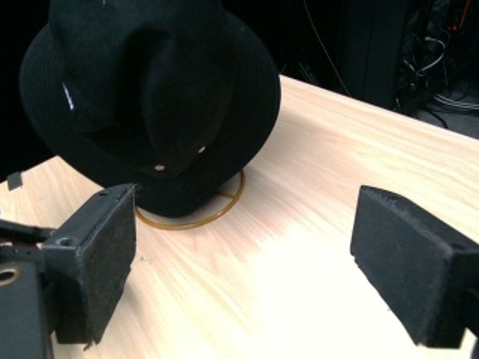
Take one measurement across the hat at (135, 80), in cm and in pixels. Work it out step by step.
Physical span ≈ 27.1 cm
Edge pixels: (41, 30), (260, 147)
Span in pixels = sqrt((260 - 41)^2 + (147 - 30)^2) = 248 px
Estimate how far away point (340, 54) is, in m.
1.43
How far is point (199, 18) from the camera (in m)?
0.23
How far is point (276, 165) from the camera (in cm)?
43.5
